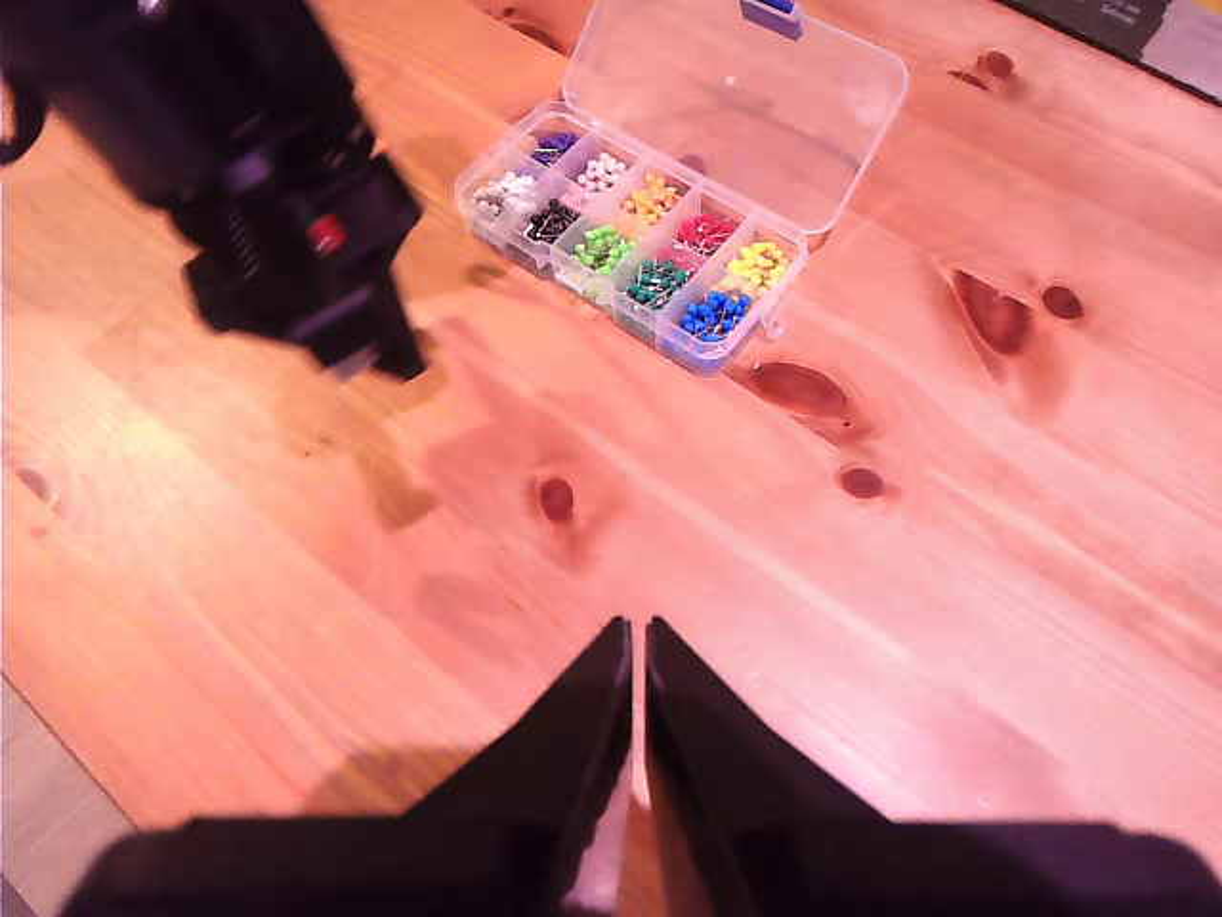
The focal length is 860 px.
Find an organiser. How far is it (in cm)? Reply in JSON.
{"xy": [745, 128], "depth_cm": 36.4}
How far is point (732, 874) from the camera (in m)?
0.07
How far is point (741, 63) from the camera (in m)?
0.36
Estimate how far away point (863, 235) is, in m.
0.34
